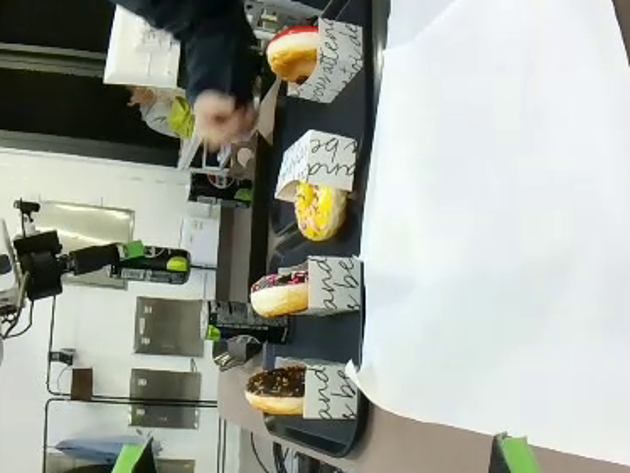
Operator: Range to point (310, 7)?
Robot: The camera is 891 mm from point (310, 7).
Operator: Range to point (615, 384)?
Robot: The camera is 286 mm from point (615, 384).
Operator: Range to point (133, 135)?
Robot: The camera is 3383 mm from point (133, 135).
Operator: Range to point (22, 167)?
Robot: The camera is 2951 mm from point (22, 167).
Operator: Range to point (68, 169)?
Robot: The camera is 3030 mm from point (68, 169).
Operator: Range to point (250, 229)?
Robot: The camera is 978 mm from point (250, 229).
